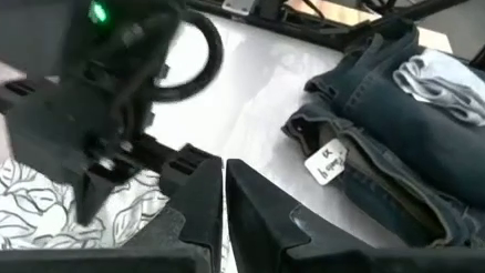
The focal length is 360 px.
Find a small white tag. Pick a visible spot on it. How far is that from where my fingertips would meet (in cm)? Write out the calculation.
Where the fingertips would meet: at (222, 177), depth ≈ 11.0 cm
Small white tag: at (324, 164), depth ≈ 41.8 cm
Ahead = object depth - fingertip depth = 41.8 - 11.0 = 30.8 cm
Right of the fingertips ≈ 14.8 cm
Down from the fingertips ≈ 4.0 cm
Distance = √(ahead² + right² + down²) = √(30.8² + 14.8² + 4.0²) = 34.4 cm
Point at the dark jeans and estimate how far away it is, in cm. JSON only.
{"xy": [421, 214], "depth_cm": 34.2}
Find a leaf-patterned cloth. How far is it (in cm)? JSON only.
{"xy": [12, 214], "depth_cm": 34.8}
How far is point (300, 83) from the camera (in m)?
0.554
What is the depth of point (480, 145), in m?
0.386
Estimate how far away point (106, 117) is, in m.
0.212
